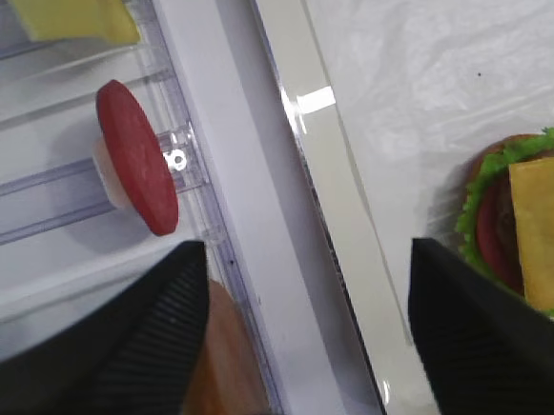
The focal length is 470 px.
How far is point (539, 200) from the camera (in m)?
0.258
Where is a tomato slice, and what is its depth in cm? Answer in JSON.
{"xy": [134, 150], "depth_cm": 22.6}
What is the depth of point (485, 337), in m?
0.076
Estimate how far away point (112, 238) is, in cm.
29.0
